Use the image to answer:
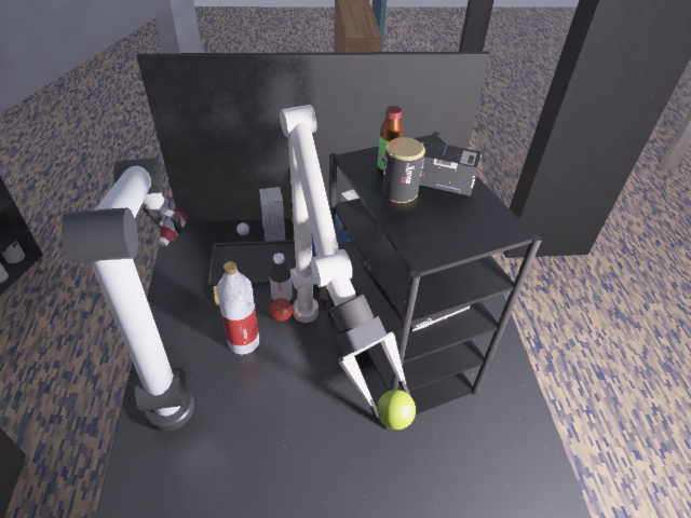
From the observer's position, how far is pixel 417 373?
1.246 metres

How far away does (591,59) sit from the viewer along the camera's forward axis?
2.054m

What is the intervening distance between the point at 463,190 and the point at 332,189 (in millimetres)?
310

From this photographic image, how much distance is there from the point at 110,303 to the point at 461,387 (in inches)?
35.13

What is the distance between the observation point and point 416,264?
3.018 ft

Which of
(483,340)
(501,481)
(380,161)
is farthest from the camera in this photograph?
(483,340)

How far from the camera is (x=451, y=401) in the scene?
136.3 cm

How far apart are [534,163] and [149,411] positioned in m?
1.996

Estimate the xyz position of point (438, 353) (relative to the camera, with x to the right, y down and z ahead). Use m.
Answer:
(0.233, 0.235, 1.290)

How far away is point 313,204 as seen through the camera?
101.3cm

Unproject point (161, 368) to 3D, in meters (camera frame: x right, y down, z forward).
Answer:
(-0.411, 0.245, 1.157)

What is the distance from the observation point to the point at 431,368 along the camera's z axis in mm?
1258

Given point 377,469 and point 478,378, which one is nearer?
point 377,469

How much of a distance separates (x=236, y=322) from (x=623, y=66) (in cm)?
184.6

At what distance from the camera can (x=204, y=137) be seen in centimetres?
182.5

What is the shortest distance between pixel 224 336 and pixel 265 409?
268 millimetres

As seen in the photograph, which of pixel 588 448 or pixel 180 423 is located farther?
pixel 588 448

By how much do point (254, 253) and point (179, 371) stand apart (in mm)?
573

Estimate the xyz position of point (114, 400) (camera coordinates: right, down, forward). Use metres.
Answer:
(-0.971, 0.598, 2.179)

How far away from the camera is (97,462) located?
6.550 feet

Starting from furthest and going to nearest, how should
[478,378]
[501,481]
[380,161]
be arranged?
[478,378]
[501,481]
[380,161]

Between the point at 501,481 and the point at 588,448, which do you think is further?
the point at 588,448

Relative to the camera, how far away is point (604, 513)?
1.926 metres
